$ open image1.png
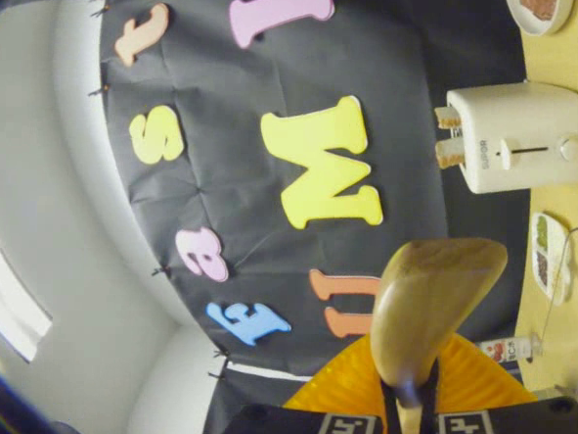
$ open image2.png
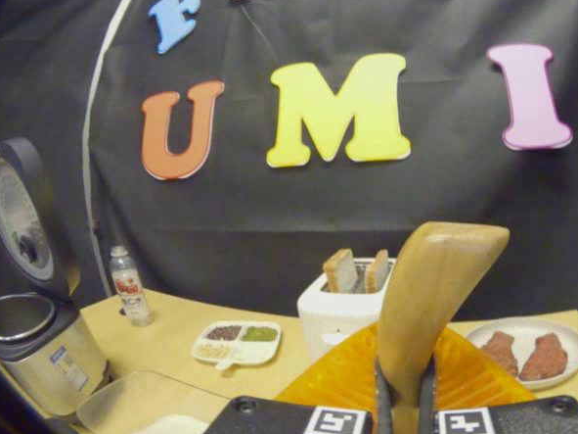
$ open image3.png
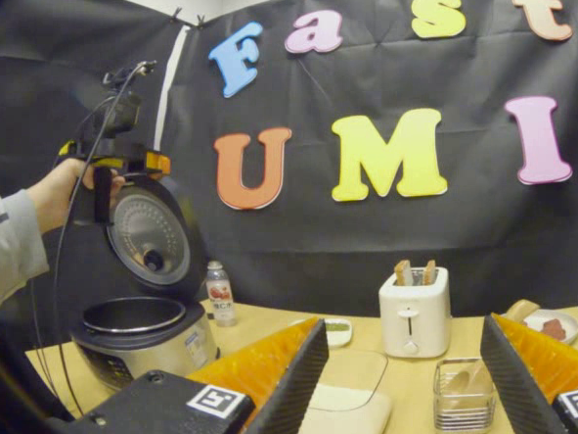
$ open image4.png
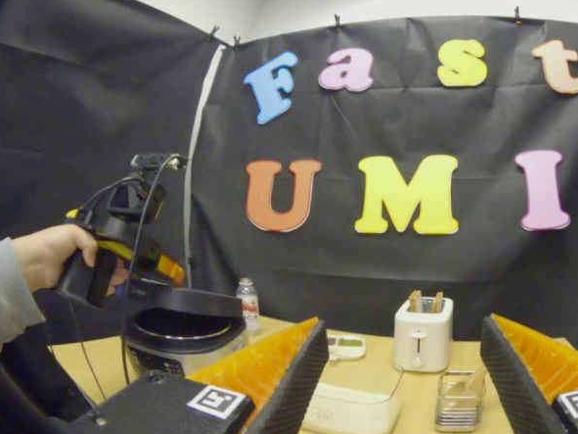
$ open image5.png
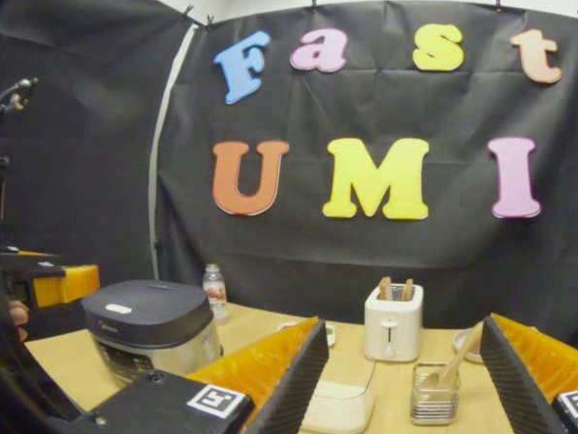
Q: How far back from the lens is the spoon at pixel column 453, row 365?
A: Around 38.4 centimeters.
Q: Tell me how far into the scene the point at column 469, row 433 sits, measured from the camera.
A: 32.0 centimeters from the camera.
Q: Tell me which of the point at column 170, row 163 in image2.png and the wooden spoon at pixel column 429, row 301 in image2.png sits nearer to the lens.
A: The wooden spoon at pixel column 429, row 301 in image2.png sits closer.
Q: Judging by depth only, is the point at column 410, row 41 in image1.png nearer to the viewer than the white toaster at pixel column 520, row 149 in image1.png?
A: No.
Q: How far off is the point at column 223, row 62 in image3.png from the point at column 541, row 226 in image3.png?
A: Approximately 133.9 centimeters.
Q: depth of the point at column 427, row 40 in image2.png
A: Somewhere near 60.1 centimeters.
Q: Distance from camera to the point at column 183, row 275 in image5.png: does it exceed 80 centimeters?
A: Yes.
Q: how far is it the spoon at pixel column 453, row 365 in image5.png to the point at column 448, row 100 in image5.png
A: Around 96.3 centimeters, point to point.
